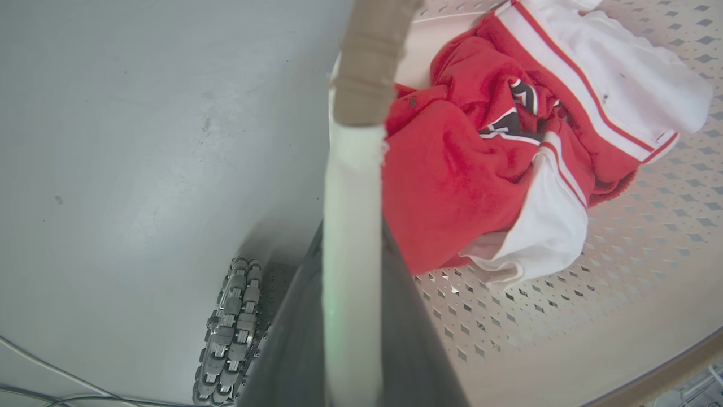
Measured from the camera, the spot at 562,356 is one hundred eighty-three millimetres away.
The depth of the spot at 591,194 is two hundred thirty-five millimetres.
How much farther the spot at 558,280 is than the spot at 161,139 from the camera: thirty-four millimetres.
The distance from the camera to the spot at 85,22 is one hundred seventy-three millimetres.
